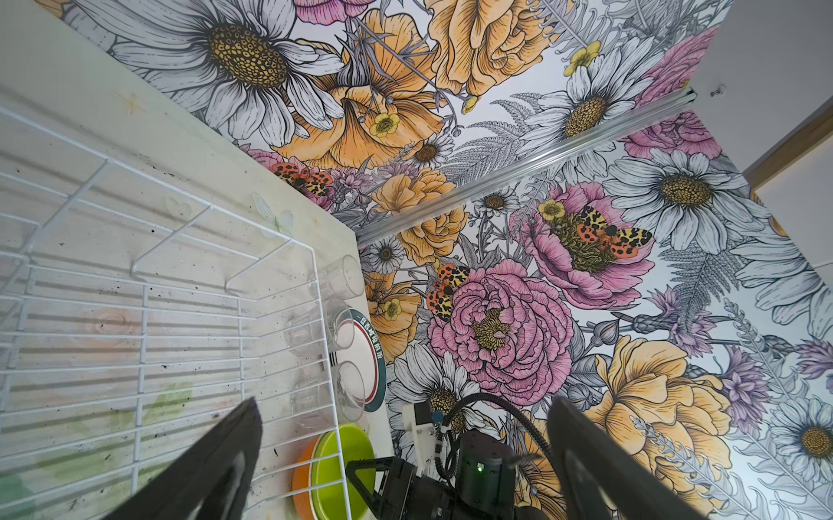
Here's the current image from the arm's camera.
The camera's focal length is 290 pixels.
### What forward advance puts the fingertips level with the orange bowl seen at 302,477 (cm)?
about 16.7 cm

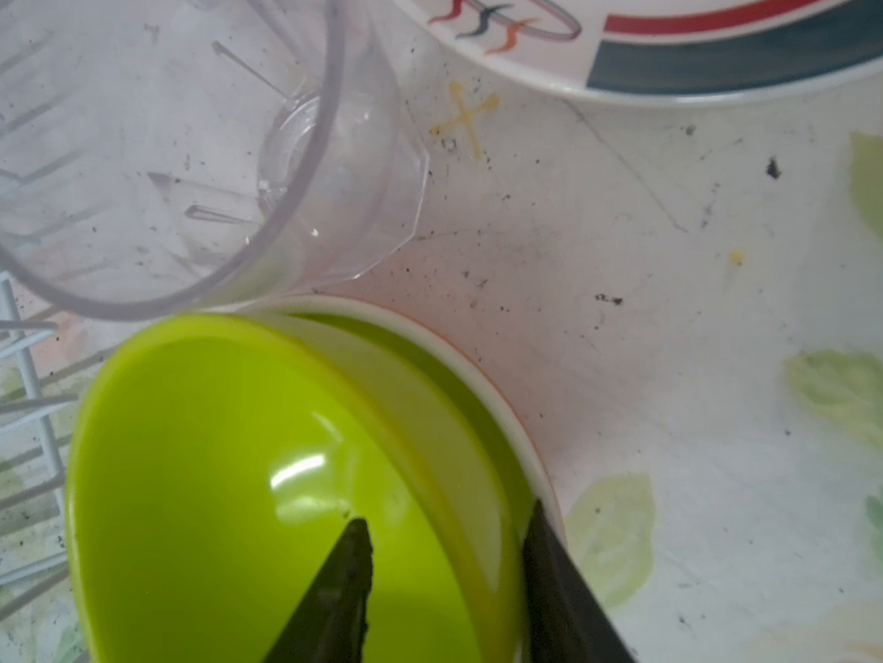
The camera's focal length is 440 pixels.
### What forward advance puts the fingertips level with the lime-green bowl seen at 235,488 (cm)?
about 2.7 cm

